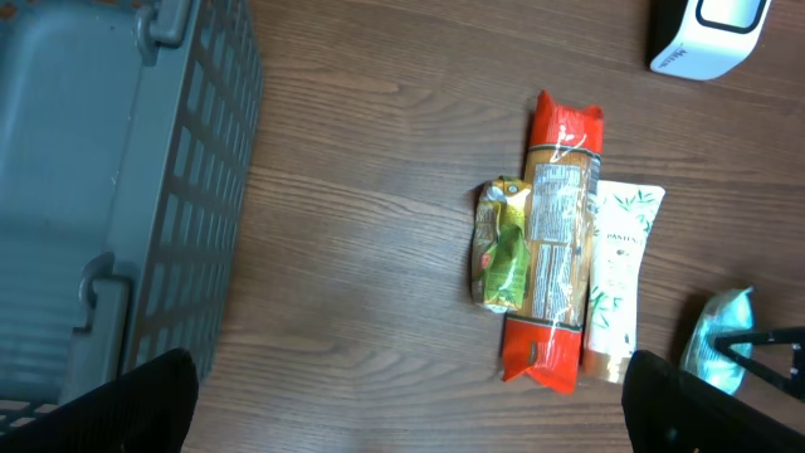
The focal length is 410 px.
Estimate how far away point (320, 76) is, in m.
0.445
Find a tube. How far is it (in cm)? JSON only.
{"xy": [630, 201], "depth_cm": 44.0}
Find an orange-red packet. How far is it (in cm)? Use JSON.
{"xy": [562, 164], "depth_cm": 42.0}
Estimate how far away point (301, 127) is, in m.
0.437
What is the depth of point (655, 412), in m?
0.077
